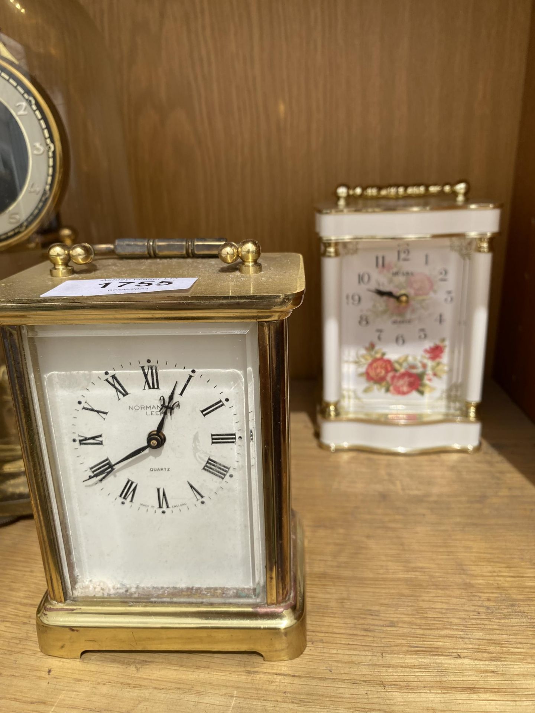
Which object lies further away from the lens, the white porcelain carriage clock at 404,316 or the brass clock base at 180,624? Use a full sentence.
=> From the camera's viewpoint, the farther of the white porcelain carriage clock at 404,316 and the brass clock base at 180,624 is the white porcelain carriage clock.
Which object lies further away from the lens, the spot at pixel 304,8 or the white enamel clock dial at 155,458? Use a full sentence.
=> From the camera's viewpoint, the farther of the spot at pixel 304,8 and the white enamel clock dial at 155,458 is the spot at pixel 304,8.
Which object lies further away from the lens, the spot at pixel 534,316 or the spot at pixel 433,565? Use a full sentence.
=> From the camera's viewpoint, the farther of the spot at pixel 534,316 and the spot at pixel 433,565 is the spot at pixel 534,316.
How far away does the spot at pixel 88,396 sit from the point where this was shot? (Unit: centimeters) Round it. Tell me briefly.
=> The scene depth at the spot at pixel 88,396 is 26cm.
